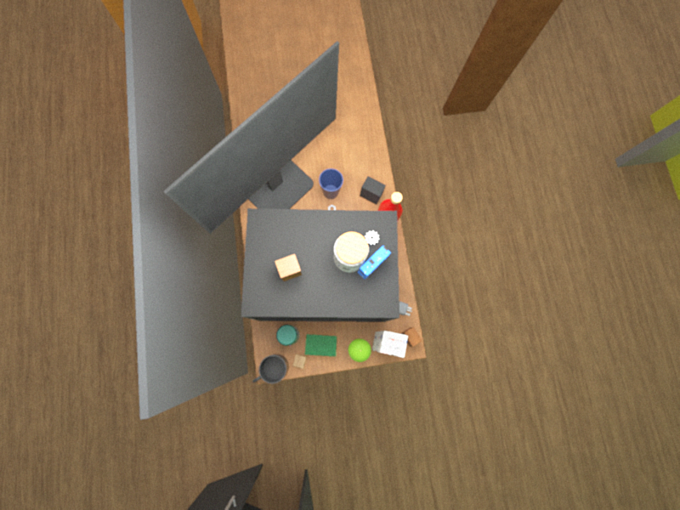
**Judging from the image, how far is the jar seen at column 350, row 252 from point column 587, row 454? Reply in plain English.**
~81.7 inches

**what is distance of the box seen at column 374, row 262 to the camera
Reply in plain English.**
I'd estimate 40.4 inches.

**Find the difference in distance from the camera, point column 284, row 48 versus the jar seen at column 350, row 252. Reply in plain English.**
Just about 23.4 inches.

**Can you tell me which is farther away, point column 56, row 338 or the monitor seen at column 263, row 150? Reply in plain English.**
Point column 56, row 338 is more distant.

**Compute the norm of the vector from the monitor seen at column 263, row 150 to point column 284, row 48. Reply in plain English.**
~27.5 inches

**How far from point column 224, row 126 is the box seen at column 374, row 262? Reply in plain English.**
They're about 72.9 inches apart.

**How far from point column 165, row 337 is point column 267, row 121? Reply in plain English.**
Close to 26.2 inches.

